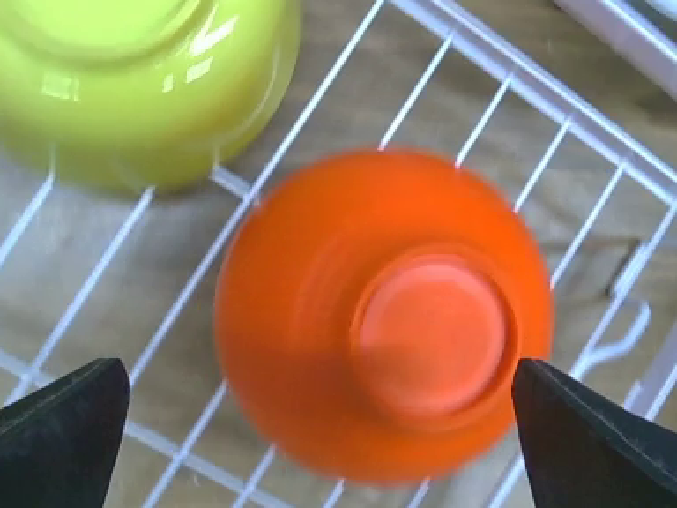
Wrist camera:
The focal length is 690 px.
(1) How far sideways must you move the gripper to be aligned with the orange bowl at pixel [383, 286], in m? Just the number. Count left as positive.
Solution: -0.016
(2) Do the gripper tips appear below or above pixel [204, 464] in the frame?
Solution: above
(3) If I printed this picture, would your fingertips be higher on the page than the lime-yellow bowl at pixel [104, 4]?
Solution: no
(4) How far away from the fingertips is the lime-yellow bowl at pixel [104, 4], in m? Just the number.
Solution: 0.102
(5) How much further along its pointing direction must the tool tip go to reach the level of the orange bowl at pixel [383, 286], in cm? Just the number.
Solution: 3.2
